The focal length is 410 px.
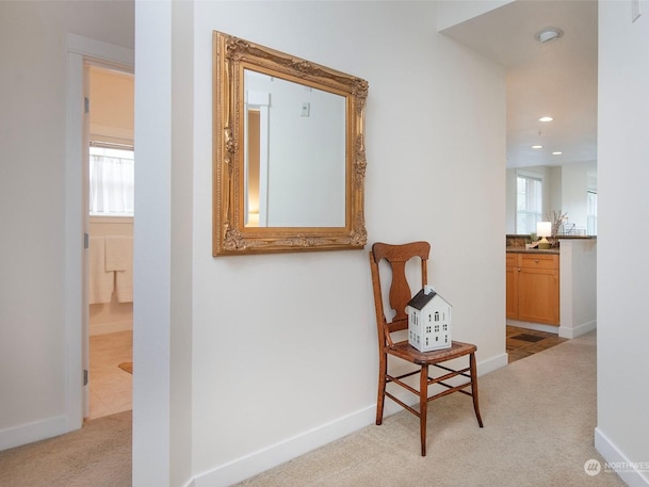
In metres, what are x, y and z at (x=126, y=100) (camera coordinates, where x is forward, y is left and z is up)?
(4.38, 2.13, 1.54)

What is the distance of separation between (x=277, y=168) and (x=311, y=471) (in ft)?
4.57

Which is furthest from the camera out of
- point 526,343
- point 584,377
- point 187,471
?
point 526,343

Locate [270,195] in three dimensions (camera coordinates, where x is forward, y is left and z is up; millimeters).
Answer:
(1857, 248, 219)

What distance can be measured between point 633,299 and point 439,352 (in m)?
0.89

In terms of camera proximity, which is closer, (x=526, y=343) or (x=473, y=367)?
(x=473, y=367)

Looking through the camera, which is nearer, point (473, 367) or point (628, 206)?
point (628, 206)

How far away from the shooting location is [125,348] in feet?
12.5

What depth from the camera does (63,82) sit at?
89.3 inches

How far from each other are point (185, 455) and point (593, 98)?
15.6 ft

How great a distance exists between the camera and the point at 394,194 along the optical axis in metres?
2.48

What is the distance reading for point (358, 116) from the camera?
2187 millimetres

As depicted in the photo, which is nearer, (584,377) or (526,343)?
(584,377)

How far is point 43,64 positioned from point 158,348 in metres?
1.78

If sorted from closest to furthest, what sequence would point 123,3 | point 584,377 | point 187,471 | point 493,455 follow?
point 187,471 → point 493,455 → point 123,3 → point 584,377

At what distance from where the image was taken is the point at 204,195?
65.6 inches

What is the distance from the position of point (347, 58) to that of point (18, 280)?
211 cm

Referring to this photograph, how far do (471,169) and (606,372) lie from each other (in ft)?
5.33

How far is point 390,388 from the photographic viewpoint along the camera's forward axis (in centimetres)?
247

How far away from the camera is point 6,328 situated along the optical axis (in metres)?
2.11

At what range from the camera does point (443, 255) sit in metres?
2.84

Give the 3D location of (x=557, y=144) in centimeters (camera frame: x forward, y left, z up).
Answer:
(649, -372, 158)

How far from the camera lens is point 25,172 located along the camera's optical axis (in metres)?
2.16
